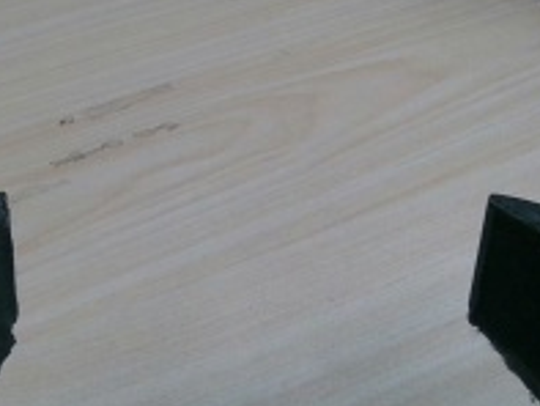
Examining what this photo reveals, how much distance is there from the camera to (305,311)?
18.4 cm

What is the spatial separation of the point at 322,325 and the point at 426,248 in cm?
4.4

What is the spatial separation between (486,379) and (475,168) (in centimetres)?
8.2

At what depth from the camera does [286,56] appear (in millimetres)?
275

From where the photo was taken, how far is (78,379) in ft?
0.56

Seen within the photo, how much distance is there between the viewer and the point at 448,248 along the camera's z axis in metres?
0.20

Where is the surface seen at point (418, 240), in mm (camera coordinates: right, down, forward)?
(47, 12, 201)

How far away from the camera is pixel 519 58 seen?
0.27 meters

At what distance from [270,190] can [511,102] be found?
0.10 meters

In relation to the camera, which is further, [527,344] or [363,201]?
[363,201]

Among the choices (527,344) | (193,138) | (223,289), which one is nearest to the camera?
(527,344)

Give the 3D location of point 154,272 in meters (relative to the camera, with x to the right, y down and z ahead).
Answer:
(-0.038, 0.023, 0.195)

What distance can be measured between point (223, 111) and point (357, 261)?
92 millimetres

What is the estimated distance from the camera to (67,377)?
0.17 meters

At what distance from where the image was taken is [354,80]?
260 millimetres

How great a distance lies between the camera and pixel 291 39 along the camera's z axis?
28.3 cm

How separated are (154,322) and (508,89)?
17.0 centimetres

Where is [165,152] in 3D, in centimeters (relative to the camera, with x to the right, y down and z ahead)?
(-4.2, -2.0, 23.3)

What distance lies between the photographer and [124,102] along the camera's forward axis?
256 mm

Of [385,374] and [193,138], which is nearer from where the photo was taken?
[385,374]

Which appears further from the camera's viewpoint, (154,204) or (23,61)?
(23,61)

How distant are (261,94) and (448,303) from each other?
0.387ft

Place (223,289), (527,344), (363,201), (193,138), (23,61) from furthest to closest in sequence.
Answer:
(23,61)
(193,138)
(363,201)
(223,289)
(527,344)
